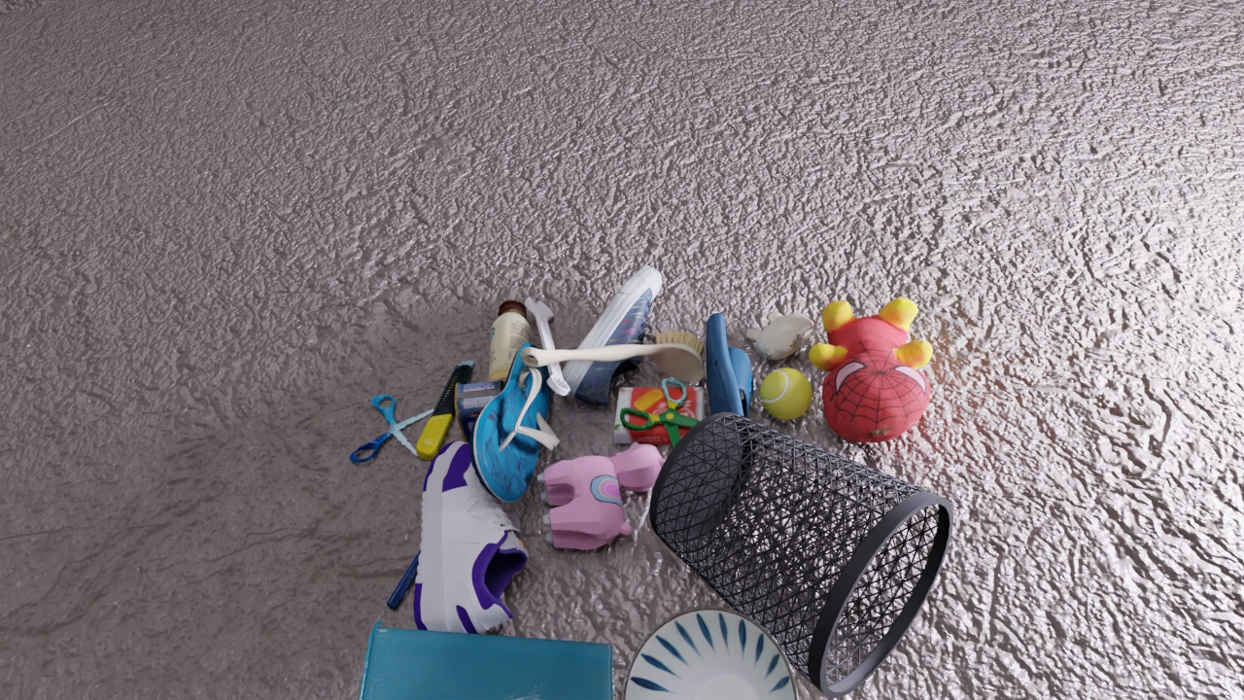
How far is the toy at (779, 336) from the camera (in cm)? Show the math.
Opposite edges: (757, 351), (808, 316)
Actual size across the view ≈ 8.3 cm
Apparent size = sqrt((808 - 757)^2 + (351 - 316)^2) = 62 px
Focal length ≈ 890 px
Depth = focal length * actual size / apparent size = 890 * 8.3 / 62 = 119.1 cm
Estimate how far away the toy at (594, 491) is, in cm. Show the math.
Opposite edges: (538, 476), (657, 476)
Actual size across the view ≈ 14.0 cm
Apparent size = 657 - 538 = 119 px
Depth = focal length * actual size / apparent size = 890 * 14.0 / 119 = 104.7 cm
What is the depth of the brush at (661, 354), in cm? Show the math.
Opposite edges: (521, 351), (705, 370)
Actual size across the view ≈ 23.4 cm
Apparent size = sqrt((705 - 521)^2 + (370 - 351)^2) = 185 px
Depth = focal length * actual size / apparent size = 890 * 23.4 / 185 = 112.6 cm
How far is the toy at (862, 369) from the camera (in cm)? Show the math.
Opposite edges: (889, 301), (888, 440)
Actual size across the view ≈ 17.3 cm
Apparent size = sqrt((889 - 888)^2 + (440 - 301)^2) = 139 px
Depth = focal length * actual size / apparent size = 890 * 17.3 / 139 = 110.8 cm
